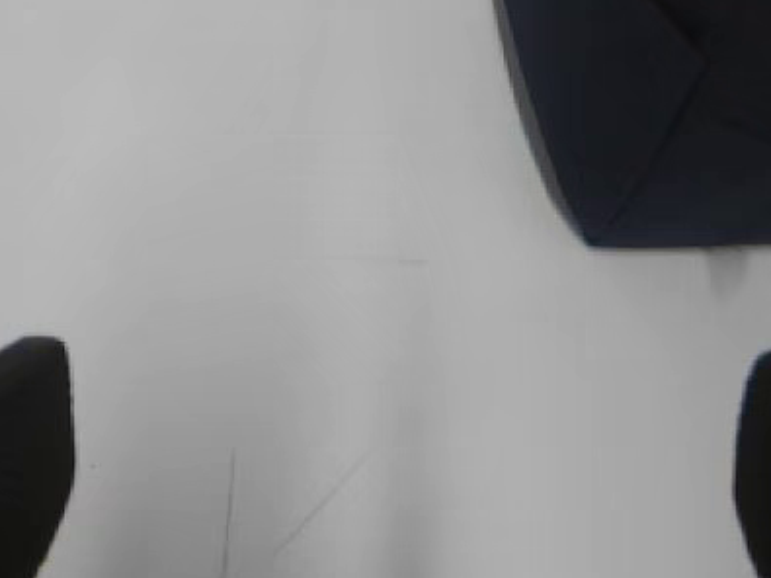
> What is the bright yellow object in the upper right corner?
It isn't yellow; it's a dark navy or black creased object.
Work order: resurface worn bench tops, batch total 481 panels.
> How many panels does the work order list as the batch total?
481 panels
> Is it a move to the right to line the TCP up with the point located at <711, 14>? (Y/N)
Y
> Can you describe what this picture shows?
A plain pale surface with a few thin marks is seen between two black gripper fingers, with a dark, creased object partly in view at the upper right.
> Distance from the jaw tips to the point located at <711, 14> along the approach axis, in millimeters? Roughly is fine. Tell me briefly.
Estimated 193 millimeters.
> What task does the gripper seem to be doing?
It may be about to handle the dark object, but the photo doesn't make the task clear.
